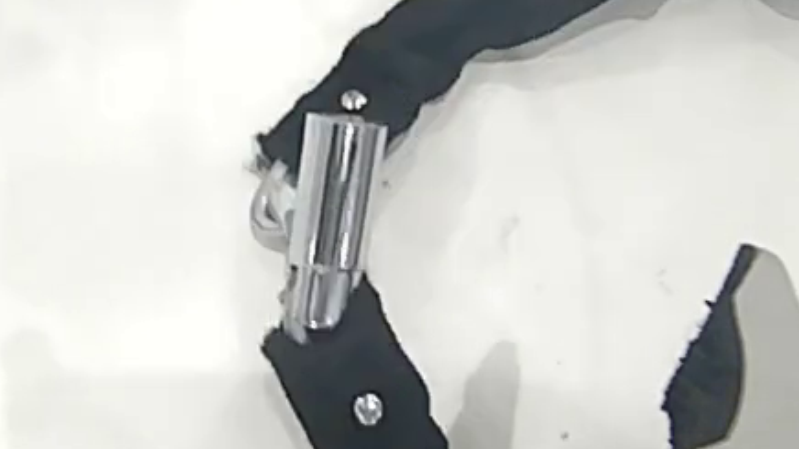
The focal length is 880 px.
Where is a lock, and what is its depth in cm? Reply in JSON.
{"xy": [332, 220], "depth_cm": 19.6}
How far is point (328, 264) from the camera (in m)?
0.196
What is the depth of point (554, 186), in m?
0.230
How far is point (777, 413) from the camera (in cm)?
9.4
